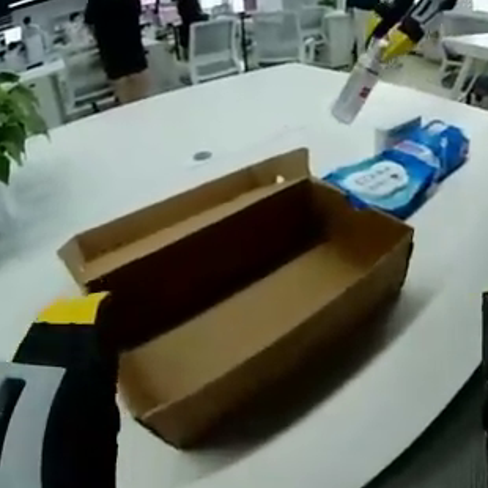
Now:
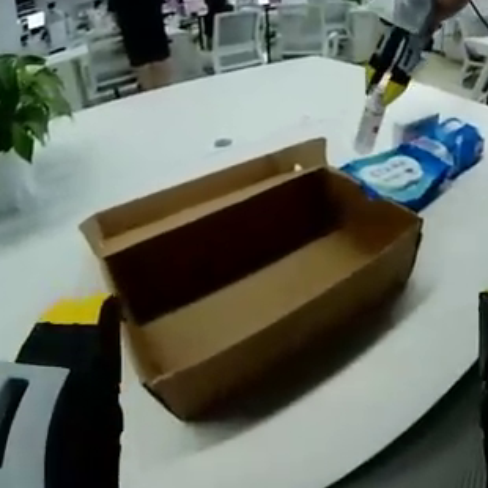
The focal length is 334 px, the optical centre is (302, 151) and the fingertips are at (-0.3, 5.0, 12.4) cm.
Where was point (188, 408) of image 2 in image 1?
[183, 436]
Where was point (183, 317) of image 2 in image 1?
[171, 340]
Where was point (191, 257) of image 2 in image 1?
[175, 279]
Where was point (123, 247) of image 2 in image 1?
[105, 272]
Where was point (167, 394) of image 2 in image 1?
[161, 425]
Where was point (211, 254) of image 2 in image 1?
[196, 274]
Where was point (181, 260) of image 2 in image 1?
[165, 282]
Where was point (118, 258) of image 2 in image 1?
[100, 283]
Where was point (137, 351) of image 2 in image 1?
[126, 382]
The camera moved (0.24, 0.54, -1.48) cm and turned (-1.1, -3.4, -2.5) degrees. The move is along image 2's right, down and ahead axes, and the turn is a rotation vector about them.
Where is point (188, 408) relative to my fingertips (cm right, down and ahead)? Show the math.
Match in image 1: (183, 436)
Lens distortion: too large to triangulate
Estimated depth ≈ 19.9 cm
Right of the camera ≈ -9.3 cm
Down from the camera ≈ 20.9 cm
Offset = (right, down, depth) - fingertips = (-9.3, 20.9, 19.9) - (-0.3, 5.0, 12.4) = (-9.0, 15.9, 7.5) cm
Would closing now pinch that exact spot? no
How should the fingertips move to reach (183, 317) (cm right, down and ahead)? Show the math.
Match in image 1: (171, 340)
Lens distortion: too large to triangulate
Estimated depth ≈ 31.2 cm
Right of the camera ≈ -12.8 cm
Down from the camera ≈ 17.9 cm
Offset = (right, down, depth) - fingertips = (-12.8, 17.9, 31.2) - (-0.3, 5.0, 12.4) = (-12.5, 12.9, 18.8) cm
Would closing now pinch that exact spot? no
